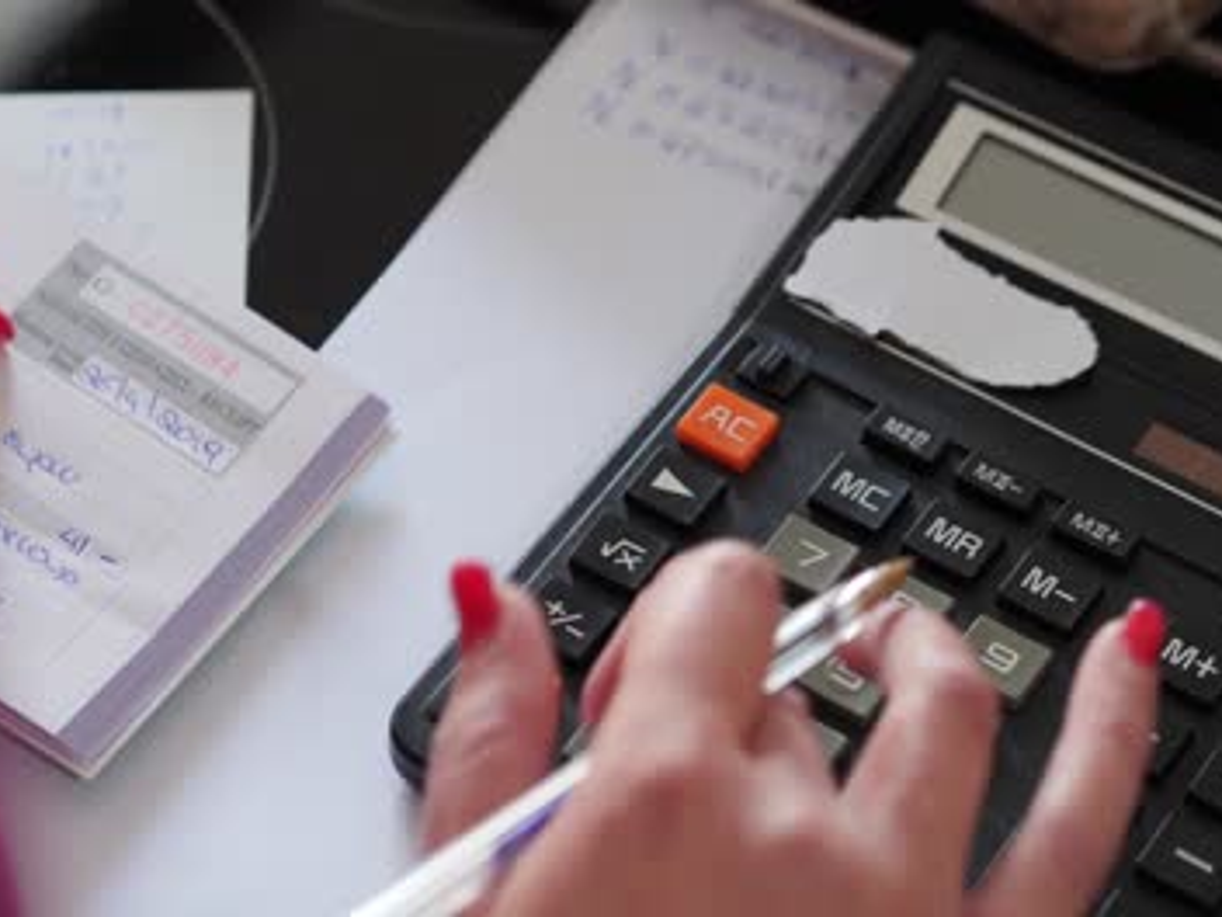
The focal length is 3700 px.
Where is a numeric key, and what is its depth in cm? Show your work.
Pixel: (859, 494)
Opposite edges: (814, 488), (900, 501)
Apparent size = √((900 − 814)² + (501 − 488)²) = 87 px
Physical size ≈ 1.4 cm
Distance from the camera = focal length × physical size / apparent size = 3700 × 1.4 / 87 = 59.5 cm
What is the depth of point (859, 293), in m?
0.62
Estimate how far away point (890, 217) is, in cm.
62.8
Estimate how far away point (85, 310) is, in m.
0.62
